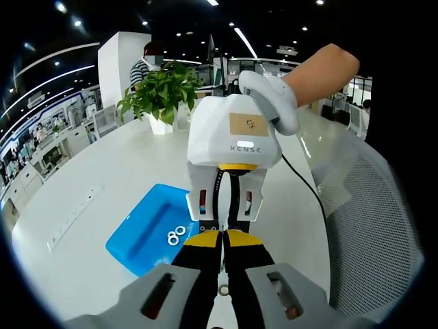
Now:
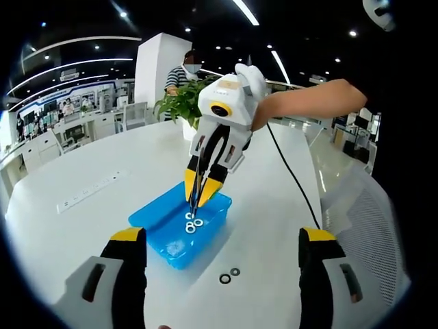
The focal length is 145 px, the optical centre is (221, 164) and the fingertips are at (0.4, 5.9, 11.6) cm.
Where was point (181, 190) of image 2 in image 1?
[157, 194]
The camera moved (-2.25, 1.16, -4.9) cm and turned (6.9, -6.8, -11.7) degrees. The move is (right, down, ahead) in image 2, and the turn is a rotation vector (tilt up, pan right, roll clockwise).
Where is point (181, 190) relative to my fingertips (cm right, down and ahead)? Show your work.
Same point in image 1: (157, 194)
Lens distortion: too large to triangulate
Estimated depth ~ 31.2 cm
Right of the camera ~ -9.0 cm
Down from the camera ~ 5.7 cm
Offset = (right, down, depth) - fingertips = (-9.0, 5.7, 31.2) - (0.4, 5.9, 11.6) = (-9.4, -0.2, 19.6) cm
Between the fingers? no
